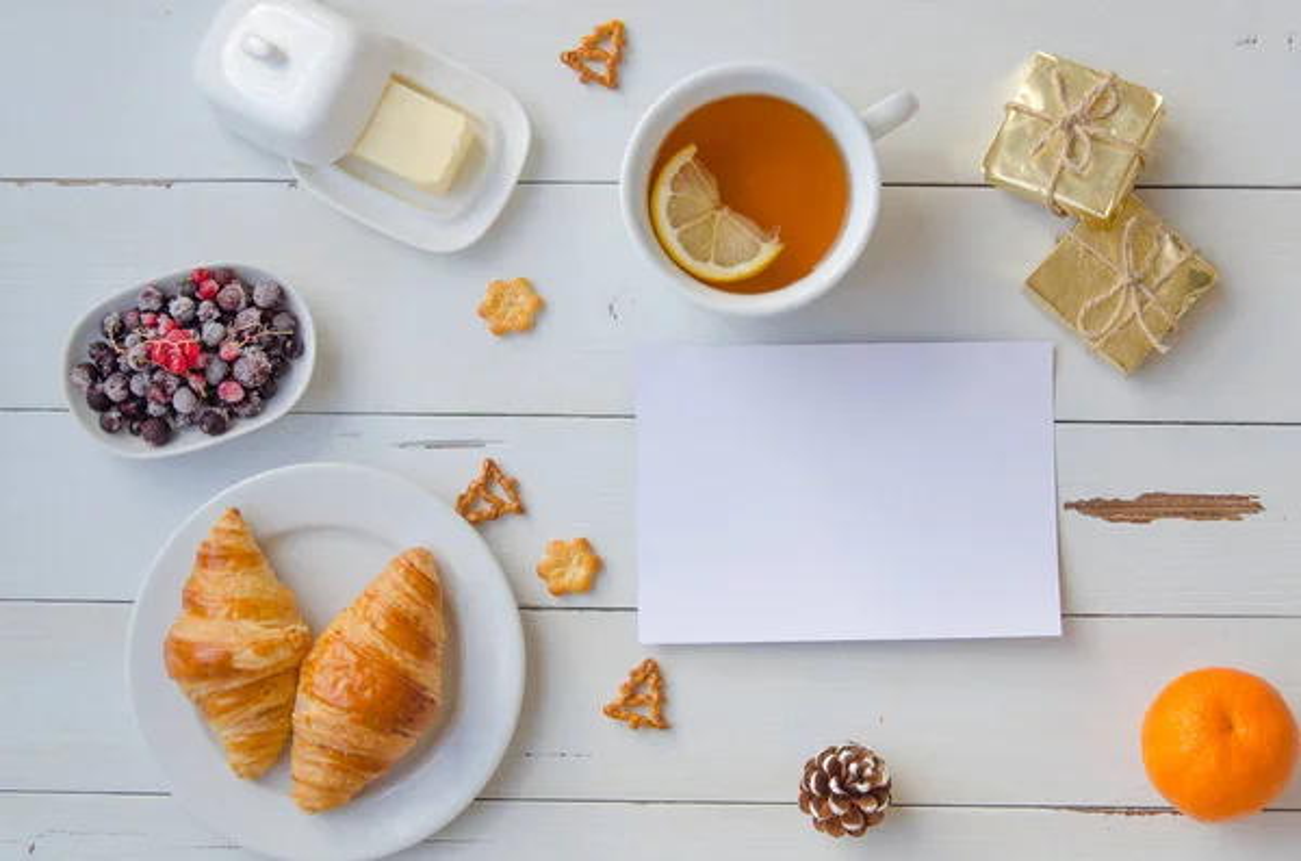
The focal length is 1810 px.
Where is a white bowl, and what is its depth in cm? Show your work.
Position in the image: (185, 434)
Edge pixels: (63, 391), (315, 350)
Size in the image = sqrt((315 - 63)^2 + (391 - 350)^2) = 255 px
True size: about 12.1 cm
Depth = focal length * true size / size in the image = 1810 * 12.1 / 255 = 85.9 cm
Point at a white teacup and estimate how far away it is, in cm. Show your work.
Position in the image: (825, 113)
Edge pixels: (623, 204), (916, 111)
Size in the image = sqrt((916 - 623)^2 + (204 - 111)^2) = 307 px
True size: about 13.8 cm
Depth = focal length * true size / size in the image = 1810 * 13.8 / 307 = 81.4 cm
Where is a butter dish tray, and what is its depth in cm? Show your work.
Position in the image: (471, 183)
Edge pixels: (358, 220), (514, 98)
Size in the image = sqrt((514 - 358)^2 + (220 - 98)^2) = 198 px
True size: about 9.5 cm
Depth = focal length * true size / size in the image = 1810 * 9.5 / 198 = 86.8 cm
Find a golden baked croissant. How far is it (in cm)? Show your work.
Position in the image: (239, 647)
Edge pixels: (224, 512), (252, 777)
Size in the image = sqrt((252 - 224)^2 + (777 - 512)^2) = 266 px
True size: about 12.4 cm
Depth = focal length * true size / size in the image = 1810 * 12.4 / 266 = 84.4 cm
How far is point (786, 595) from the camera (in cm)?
87.6
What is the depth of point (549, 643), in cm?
88.4
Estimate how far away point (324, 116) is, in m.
0.831
